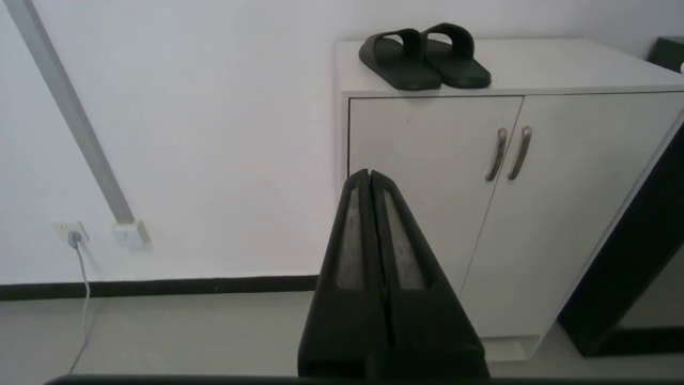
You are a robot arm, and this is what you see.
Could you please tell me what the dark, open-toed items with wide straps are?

A pair of slide sandals.

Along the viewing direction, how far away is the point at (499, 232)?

58.3 centimetres

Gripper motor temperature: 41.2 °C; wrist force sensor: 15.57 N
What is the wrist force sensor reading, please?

15.57 N

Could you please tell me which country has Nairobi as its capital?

Kenya.

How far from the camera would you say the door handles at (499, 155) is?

48.2 centimetres

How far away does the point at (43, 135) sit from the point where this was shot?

70.9 centimetres

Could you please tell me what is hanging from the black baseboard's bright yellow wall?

The wall is white, and nothing hangs from the baseboard.

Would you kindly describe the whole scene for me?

A dark gripper points toward a white two-door cabinet with a pair of dark slippers on top. To the left is a plain white wall with a grey cable cover running down to an outlet and a plugged-in white cord. A dark baseboard runs along the bottom of the wall above a pale floor.

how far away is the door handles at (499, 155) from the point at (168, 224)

75.2 centimetres

